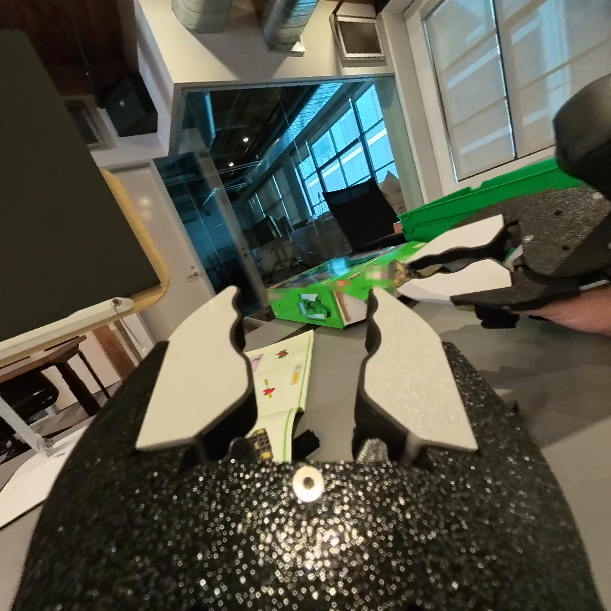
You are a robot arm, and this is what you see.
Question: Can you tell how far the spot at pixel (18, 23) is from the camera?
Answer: 2.27 meters.

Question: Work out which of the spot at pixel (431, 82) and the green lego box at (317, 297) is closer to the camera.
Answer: The green lego box at (317, 297).

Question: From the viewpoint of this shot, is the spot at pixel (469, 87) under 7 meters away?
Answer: Yes.

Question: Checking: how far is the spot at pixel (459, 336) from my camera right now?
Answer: 0.28 meters.

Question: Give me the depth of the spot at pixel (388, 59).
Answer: 3.43 meters.

